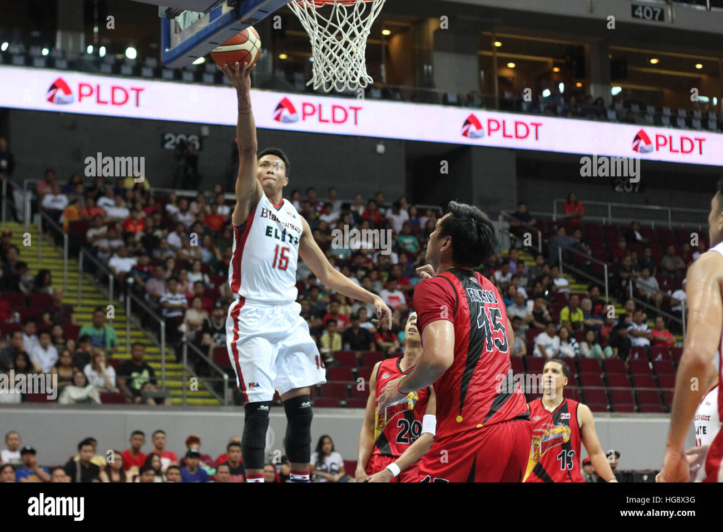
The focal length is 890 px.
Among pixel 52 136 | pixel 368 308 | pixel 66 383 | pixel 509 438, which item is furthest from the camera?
pixel 52 136

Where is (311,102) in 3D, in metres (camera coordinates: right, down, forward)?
(-0.94, -3.09, 16.84)

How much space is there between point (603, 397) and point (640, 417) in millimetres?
725

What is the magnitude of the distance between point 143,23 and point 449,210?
16.2m

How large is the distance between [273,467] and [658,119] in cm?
1463

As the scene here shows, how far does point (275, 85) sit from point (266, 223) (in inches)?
474

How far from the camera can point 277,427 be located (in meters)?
11.5

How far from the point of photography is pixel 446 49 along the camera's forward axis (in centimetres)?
2203

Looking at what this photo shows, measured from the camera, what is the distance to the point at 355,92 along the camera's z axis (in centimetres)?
1767

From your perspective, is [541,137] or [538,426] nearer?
[538,426]

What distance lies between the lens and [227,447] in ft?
33.8

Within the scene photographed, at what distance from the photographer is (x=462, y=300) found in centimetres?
395

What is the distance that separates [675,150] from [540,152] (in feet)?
14.5

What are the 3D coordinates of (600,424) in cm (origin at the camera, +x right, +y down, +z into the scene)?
(367, 243, 1364)

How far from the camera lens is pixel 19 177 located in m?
18.6

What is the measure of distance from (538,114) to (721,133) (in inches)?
181

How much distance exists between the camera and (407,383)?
379 cm

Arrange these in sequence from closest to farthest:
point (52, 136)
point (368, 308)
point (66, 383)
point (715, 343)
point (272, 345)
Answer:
point (715, 343), point (272, 345), point (66, 383), point (368, 308), point (52, 136)

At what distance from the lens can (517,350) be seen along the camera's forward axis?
13.6 m

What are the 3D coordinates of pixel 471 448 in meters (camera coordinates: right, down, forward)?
(0.48, 0.80, 3.88)

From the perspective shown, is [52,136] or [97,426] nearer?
[97,426]

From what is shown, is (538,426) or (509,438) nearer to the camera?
(509,438)

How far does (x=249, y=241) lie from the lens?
5.43m
